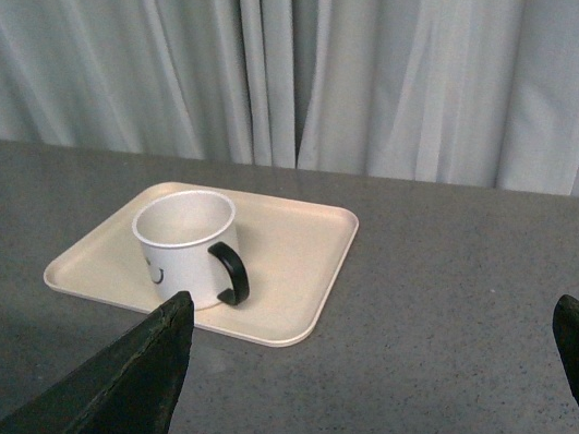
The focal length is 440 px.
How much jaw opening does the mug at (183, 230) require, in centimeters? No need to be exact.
About 8 centimeters, judging by the image.

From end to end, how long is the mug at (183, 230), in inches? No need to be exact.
5 inches end to end.

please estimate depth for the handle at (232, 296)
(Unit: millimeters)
412 millimeters from the camera.

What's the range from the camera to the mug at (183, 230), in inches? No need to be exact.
I'd say 18 inches.

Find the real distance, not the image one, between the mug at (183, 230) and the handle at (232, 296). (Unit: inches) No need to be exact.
approx 4 inches

